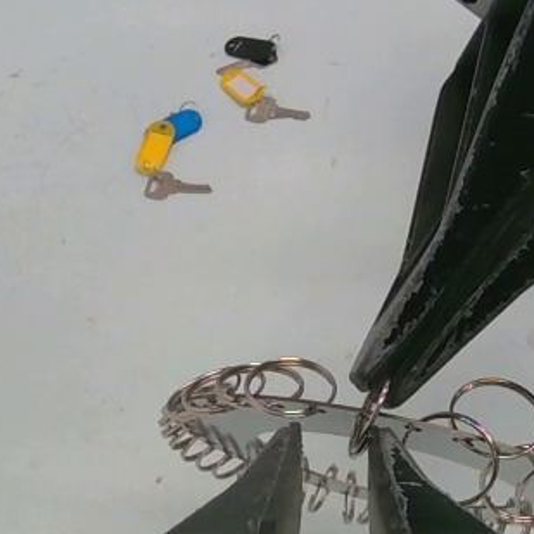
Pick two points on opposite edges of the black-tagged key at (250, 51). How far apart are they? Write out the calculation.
True span ≈ 4.5 cm
Opposite edges: (227, 51), (277, 51)
Span in the image = 277 - 227 = 50 px
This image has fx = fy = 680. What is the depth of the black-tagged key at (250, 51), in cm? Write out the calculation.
Distance = focal length · true span / span in the image = 680 · 4.5 / 50 = 61.2 cm
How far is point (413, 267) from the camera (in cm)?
13.7
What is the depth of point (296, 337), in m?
0.46
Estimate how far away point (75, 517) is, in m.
0.42
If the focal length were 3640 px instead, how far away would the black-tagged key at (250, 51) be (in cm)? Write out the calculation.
Distance = focal length · true span / span in the image = 3640 · 4.5 / 50 = 327.6 cm
